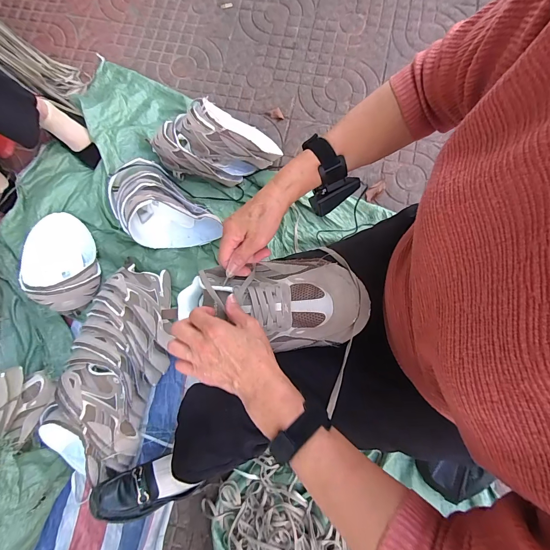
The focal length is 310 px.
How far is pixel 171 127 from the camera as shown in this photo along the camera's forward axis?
2.675ft

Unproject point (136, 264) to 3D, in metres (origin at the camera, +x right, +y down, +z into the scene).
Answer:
(-0.356, -0.026, 0.807)

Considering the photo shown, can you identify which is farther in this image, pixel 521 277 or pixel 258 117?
pixel 258 117

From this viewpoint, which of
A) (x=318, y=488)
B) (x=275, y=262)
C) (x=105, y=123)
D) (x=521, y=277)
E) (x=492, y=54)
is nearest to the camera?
(x=521, y=277)

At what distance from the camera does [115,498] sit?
0.626 metres

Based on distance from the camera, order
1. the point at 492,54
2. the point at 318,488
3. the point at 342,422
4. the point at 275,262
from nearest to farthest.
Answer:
the point at 492,54 → the point at 318,488 → the point at 342,422 → the point at 275,262

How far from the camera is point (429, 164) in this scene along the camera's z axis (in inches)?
34.05

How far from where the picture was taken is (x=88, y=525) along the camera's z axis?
28.91 inches

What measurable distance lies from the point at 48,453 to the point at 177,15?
126.9 cm

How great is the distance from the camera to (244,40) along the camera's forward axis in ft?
3.211

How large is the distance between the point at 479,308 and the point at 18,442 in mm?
825

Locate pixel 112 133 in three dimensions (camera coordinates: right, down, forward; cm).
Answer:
(-44.9, -38.9, 86.3)

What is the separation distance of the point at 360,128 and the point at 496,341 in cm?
27.2

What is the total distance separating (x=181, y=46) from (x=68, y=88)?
0.361 m

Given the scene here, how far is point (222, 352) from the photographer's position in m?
0.341

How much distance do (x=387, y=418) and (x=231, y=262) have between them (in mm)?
280

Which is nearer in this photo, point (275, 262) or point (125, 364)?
point (275, 262)

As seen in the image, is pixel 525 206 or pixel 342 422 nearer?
pixel 525 206

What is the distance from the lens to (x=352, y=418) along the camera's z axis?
393 mm

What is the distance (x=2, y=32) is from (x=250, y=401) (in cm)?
102.1

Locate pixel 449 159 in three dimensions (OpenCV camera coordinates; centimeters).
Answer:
(14.4, -9.6, 25.8)

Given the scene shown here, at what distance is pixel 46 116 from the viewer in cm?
78.3

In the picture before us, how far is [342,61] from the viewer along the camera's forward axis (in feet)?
3.147
